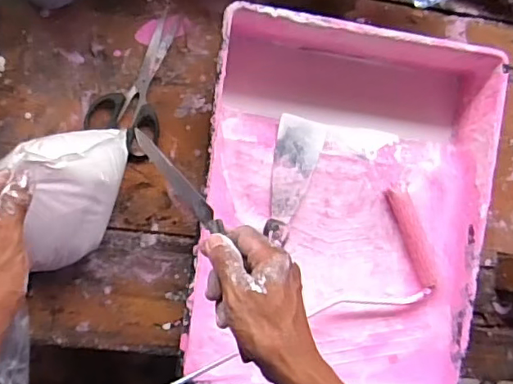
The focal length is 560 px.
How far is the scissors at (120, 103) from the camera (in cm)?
56.1
